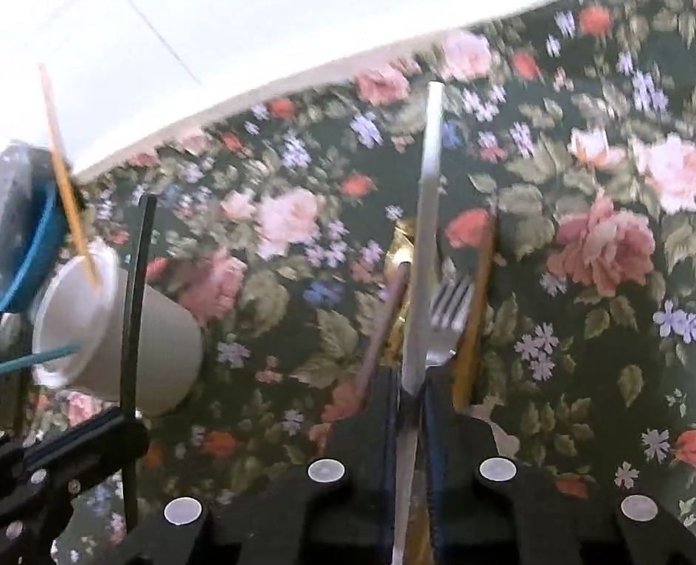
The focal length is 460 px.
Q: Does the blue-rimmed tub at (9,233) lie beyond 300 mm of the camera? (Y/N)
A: Y
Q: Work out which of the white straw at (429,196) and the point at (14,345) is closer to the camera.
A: The white straw at (429,196)
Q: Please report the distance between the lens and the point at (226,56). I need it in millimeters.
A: 346 mm
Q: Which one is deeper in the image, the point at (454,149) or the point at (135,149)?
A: The point at (135,149)
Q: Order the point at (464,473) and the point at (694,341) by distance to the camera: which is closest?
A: The point at (464,473)
